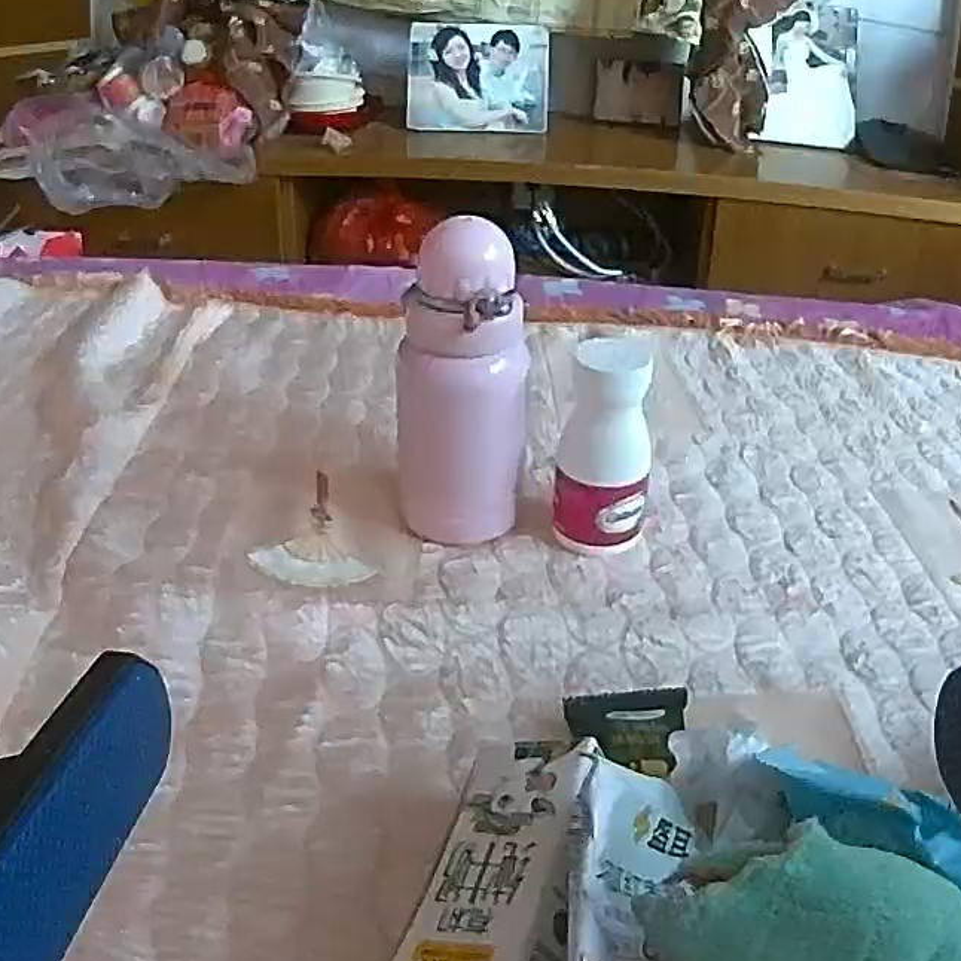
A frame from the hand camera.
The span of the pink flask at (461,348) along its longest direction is 17.0 cm.
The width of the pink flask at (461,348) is 6.3 cm.
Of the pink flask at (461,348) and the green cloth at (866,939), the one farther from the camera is the pink flask.
